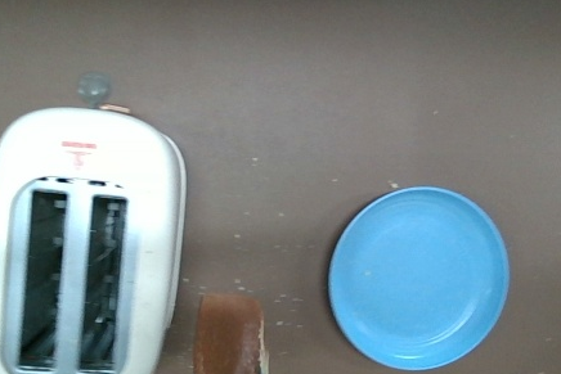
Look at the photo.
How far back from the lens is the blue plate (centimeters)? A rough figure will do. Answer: The depth of the blue plate is 55 centimeters.
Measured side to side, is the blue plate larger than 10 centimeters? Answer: yes
